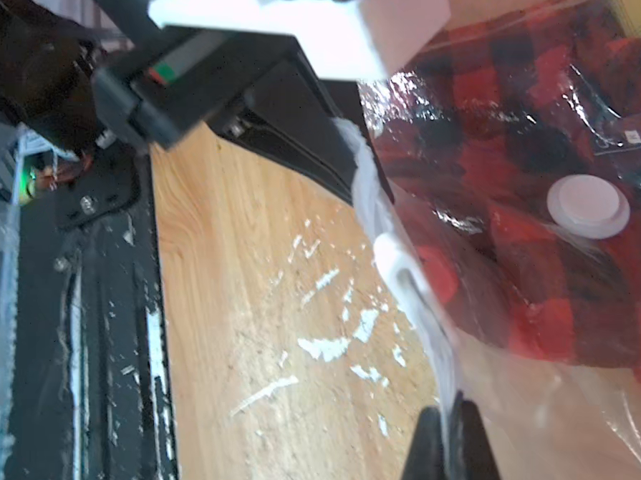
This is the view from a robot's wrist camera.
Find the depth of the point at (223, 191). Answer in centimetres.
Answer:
47.5
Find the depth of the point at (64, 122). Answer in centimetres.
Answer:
48.8
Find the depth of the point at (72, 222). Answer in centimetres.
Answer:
51.3
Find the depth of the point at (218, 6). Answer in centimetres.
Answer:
14.2
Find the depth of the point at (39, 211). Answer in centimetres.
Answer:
53.5
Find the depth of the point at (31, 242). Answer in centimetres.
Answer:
52.3
